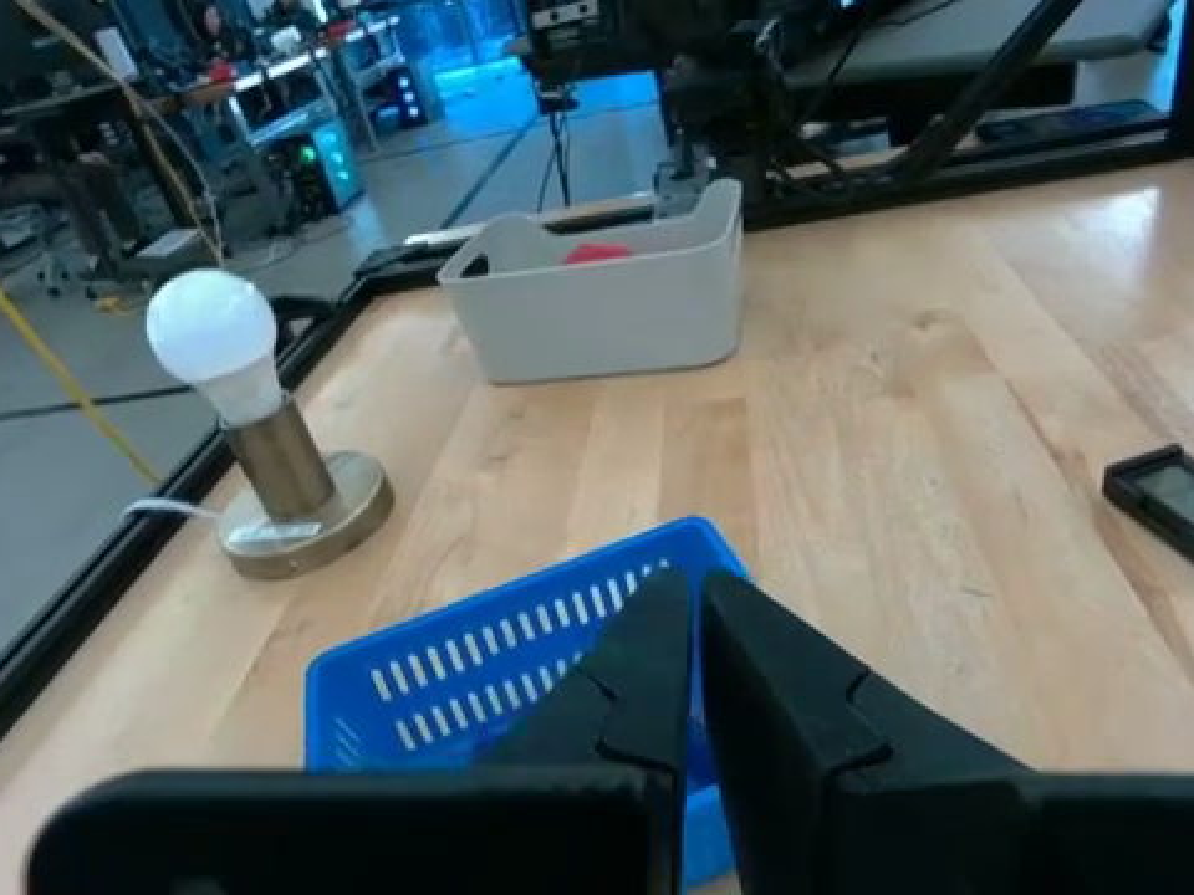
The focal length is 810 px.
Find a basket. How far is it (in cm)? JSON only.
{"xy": [625, 314], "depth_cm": 50.7}
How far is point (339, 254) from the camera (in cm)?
392.2
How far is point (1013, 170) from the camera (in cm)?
67.4
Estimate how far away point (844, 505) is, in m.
0.384
